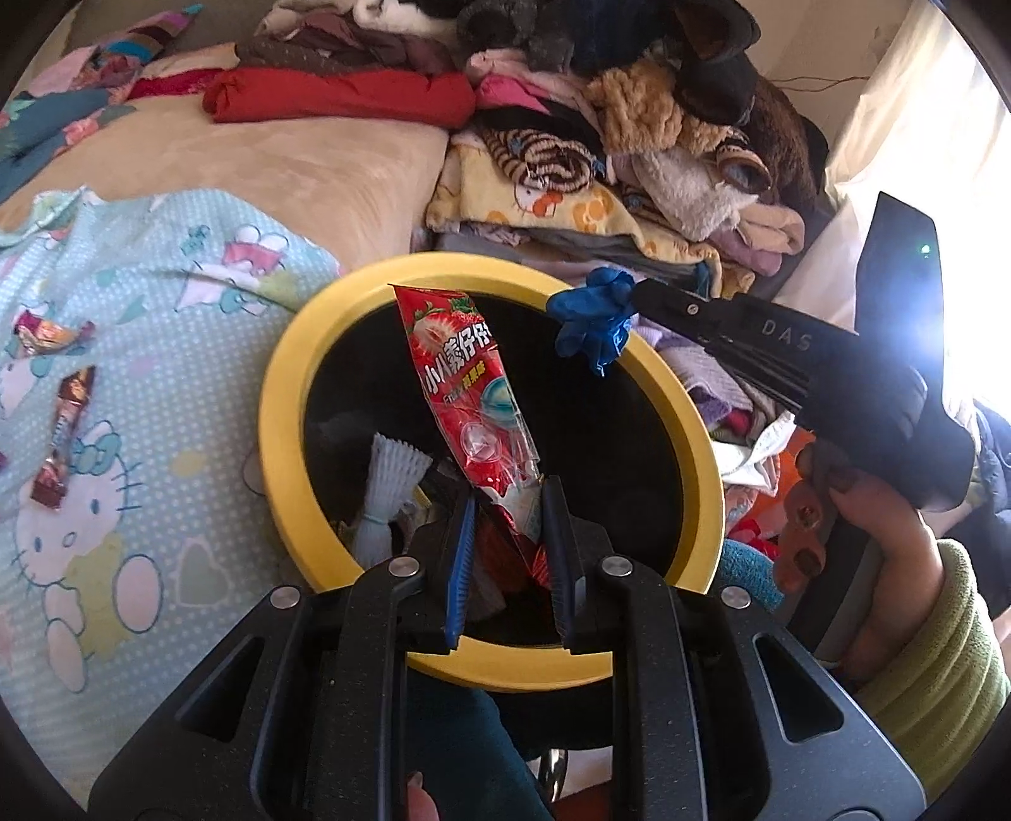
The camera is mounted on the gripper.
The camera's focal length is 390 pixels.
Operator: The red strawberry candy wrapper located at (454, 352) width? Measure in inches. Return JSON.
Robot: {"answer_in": 0.9}
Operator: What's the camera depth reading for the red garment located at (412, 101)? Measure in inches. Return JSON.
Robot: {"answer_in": 21.2}
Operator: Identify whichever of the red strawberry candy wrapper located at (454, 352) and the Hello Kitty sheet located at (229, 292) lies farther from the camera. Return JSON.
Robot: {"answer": "Hello Kitty sheet"}
